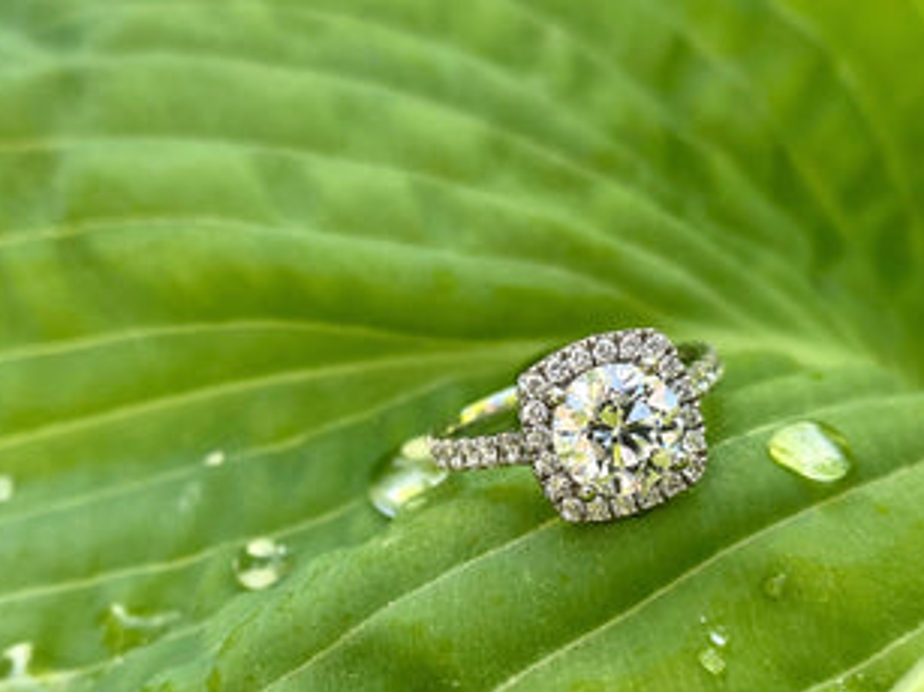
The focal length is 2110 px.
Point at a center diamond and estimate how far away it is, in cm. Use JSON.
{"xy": [618, 428], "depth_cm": 12.6}
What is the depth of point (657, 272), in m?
0.158
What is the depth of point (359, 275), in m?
0.155
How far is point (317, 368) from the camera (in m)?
0.155
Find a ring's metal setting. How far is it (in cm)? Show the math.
Location: (600, 425)
Endpoints: (434, 458), (720, 374)
Size in pixels = √((720 - 434)² + (458 - 374)²) = 298 px
Actual size ≈ 1.8 cm
Depth = focal length · actual size / size in pixels = 2110 · 1.8 / 298 = 12.7 cm
